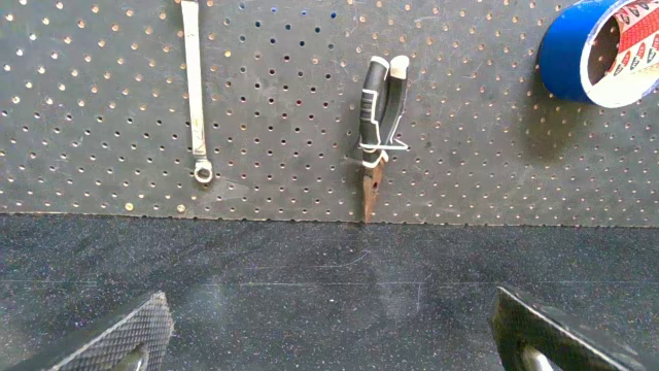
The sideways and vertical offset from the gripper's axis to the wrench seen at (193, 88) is 0.131 m left and 0.020 m up.
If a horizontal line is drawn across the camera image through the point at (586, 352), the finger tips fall above it.
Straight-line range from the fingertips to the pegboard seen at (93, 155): 0.318 m.
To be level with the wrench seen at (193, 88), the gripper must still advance 0.226 m.
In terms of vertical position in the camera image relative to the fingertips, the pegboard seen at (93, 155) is further up.
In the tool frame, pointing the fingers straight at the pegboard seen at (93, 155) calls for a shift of 0.234 m left and 0.040 m down.
